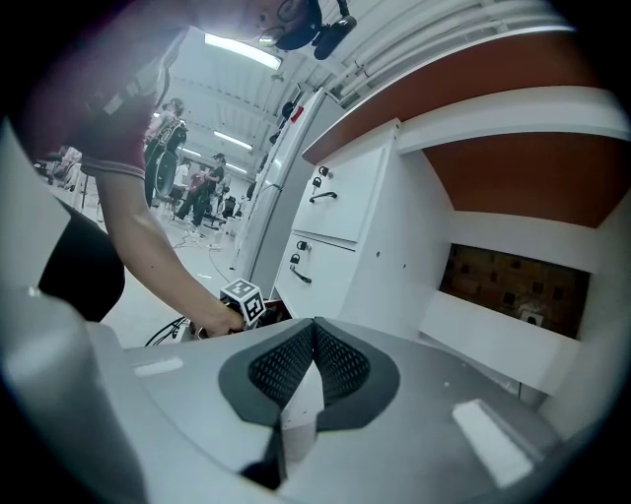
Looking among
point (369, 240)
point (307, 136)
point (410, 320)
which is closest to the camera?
point (369, 240)

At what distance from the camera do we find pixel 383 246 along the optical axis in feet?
0.70

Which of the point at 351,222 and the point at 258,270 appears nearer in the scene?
the point at 351,222

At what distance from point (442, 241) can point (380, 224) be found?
22.6 centimetres

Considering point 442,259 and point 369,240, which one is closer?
point 369,240

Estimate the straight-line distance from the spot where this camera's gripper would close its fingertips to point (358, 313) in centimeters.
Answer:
13.8

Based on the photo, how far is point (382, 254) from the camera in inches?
8.43

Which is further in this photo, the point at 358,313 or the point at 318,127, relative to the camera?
the point at 318,127

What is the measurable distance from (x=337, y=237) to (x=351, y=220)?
0.04 m

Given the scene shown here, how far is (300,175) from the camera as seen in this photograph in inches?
31.02

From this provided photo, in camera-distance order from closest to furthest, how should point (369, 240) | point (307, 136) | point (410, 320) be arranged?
point (369, 240) → point (410, 320) → point (307, 136)

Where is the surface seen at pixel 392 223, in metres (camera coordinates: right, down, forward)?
(0.117, -0.037, 0.213)

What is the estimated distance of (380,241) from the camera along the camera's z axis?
0.686ft

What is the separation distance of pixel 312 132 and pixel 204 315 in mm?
980

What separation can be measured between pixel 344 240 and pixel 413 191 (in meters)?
0.15

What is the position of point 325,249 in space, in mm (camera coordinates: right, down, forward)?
(17, 2, 281)

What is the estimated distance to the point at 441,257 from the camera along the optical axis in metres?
0.30

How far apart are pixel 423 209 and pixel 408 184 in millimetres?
63

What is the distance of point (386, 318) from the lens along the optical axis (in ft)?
0.81

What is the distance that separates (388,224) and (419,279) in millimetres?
157

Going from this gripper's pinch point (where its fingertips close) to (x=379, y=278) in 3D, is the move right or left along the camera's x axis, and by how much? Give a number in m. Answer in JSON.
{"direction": "right", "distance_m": 0.104}

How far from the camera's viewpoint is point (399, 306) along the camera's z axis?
0.26m

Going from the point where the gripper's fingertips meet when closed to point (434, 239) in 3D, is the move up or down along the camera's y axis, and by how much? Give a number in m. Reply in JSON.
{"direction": "up", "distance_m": 0.072}

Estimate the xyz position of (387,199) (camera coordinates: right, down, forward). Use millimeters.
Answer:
(106, -73, 203)

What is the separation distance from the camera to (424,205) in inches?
9.46

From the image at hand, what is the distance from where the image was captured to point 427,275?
0.930 feet

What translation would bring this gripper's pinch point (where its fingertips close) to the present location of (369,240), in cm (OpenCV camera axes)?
(8.1, -6.4, 9.6)
